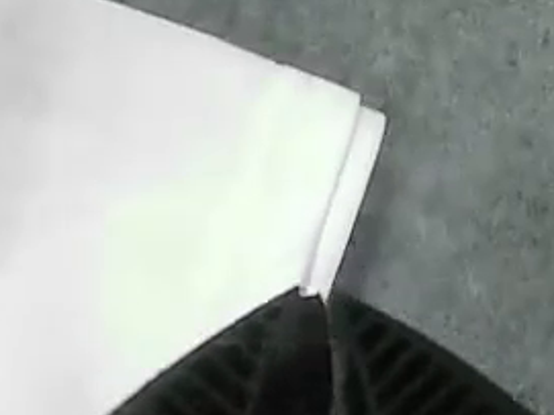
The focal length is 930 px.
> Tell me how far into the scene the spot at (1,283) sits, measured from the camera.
21.3 cm or so.
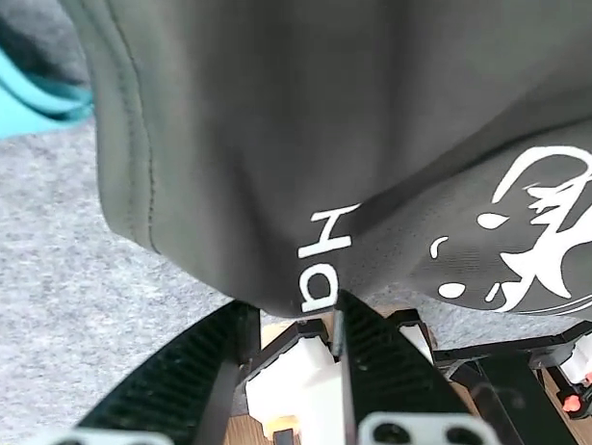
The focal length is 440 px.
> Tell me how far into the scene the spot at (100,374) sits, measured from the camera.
20.5 cm or so.
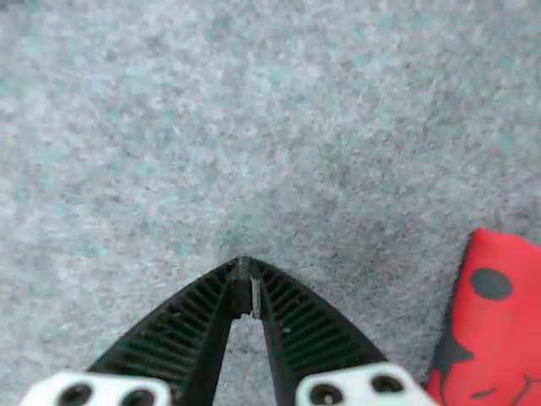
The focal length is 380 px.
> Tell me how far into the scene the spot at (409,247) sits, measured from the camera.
13.5 cm or so.
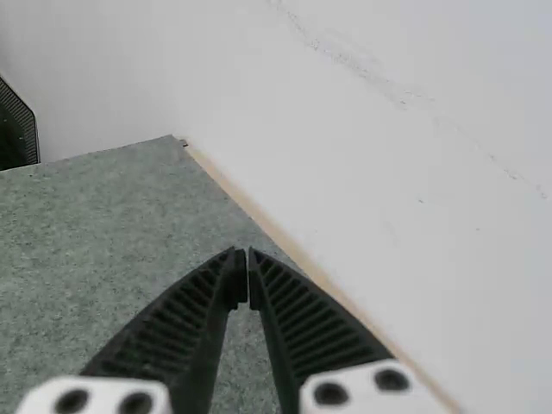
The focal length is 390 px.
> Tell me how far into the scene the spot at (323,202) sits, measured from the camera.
43.4 cm or so.
